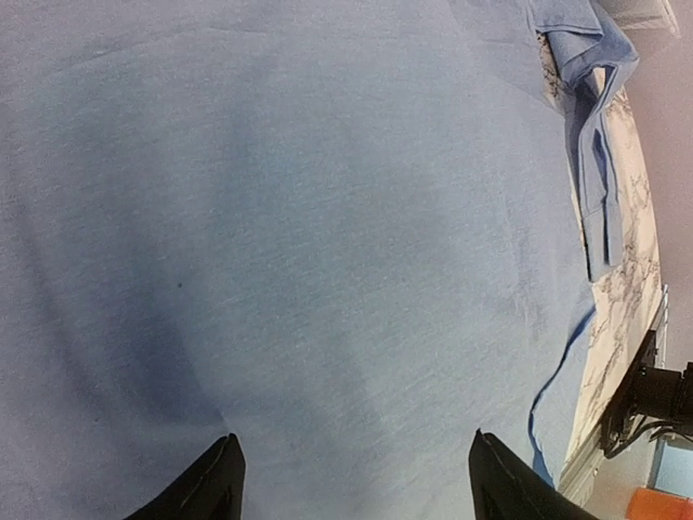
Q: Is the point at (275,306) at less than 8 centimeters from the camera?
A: no
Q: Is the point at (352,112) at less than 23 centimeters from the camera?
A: yes
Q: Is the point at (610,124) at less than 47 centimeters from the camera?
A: yes
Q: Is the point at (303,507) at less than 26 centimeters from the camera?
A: yes
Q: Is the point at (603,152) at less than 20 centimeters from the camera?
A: no
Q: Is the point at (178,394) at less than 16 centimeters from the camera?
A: yes
